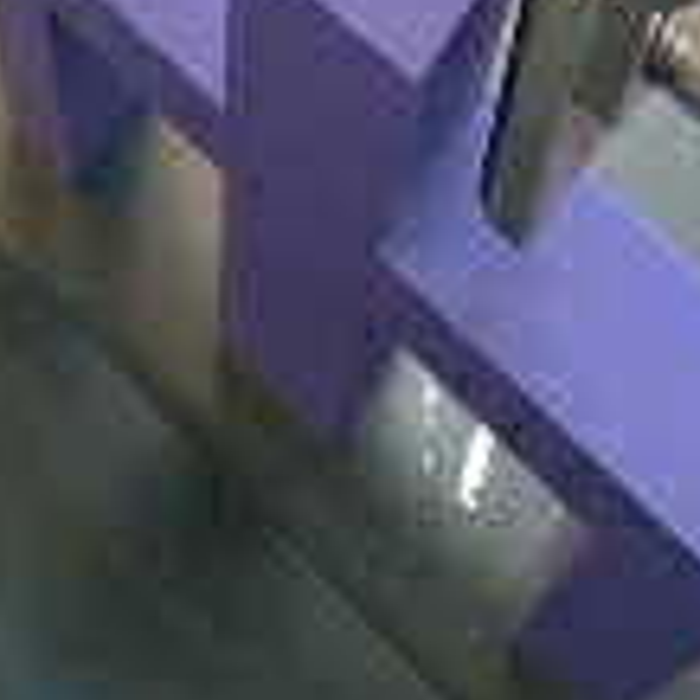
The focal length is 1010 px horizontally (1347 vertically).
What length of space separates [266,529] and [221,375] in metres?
0.027

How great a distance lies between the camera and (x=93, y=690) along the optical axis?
7.61 inches

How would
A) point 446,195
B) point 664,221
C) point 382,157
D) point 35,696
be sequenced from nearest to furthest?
point 382,157, point 446,195, point 35,696, point 664,221

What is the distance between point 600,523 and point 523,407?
18mm

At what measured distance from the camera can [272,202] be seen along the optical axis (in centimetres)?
16.3

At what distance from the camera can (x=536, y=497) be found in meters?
0.217

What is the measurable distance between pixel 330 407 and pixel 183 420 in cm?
3.4

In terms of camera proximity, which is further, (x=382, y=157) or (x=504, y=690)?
(x=504, y=690)

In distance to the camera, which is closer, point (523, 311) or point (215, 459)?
point (523, 311)

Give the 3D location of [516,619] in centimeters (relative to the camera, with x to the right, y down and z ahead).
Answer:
(3.2, 3.9, 20.9)

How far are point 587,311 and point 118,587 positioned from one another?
0.331 ft

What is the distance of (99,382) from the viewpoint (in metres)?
0.211

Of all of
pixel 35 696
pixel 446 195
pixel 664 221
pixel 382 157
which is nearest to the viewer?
pixel 382 157

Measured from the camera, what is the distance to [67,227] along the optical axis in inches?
8.74

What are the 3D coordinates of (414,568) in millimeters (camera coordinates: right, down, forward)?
(12, 32, 209)

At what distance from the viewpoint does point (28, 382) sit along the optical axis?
0.209 meters

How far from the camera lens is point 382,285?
157 millimetres

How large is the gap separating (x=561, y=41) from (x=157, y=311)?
12.2 cm

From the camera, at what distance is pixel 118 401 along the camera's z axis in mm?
211

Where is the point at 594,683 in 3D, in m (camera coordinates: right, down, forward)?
(0.043, 0.044, 0.194)

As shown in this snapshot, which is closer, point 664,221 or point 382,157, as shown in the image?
point 382,157

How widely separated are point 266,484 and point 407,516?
29 mm

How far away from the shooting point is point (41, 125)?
0.705 ft
